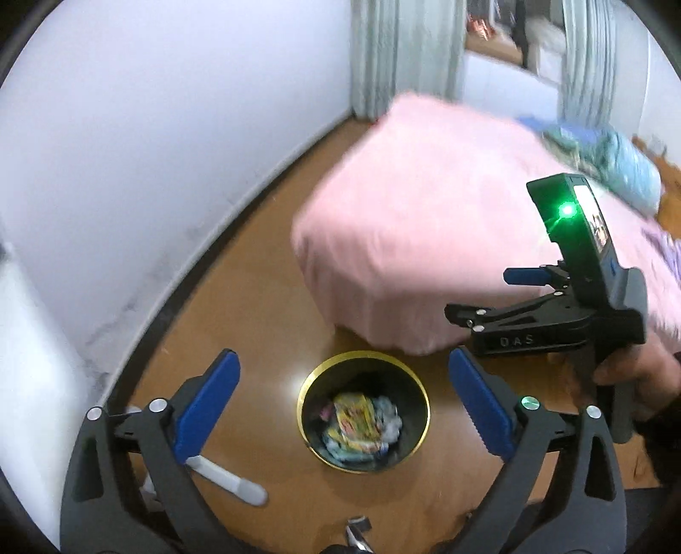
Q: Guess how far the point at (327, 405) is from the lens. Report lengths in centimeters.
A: Approx. 62.0 cm
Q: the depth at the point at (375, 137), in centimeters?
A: Approx. 89.0 cm
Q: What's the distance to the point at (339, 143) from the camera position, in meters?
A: Approx. 2.027 m
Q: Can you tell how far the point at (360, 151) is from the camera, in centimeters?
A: Approx. 78.2 cm
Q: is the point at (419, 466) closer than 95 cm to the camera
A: Yes
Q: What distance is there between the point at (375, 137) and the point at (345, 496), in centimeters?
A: Approx. 117.2 cm
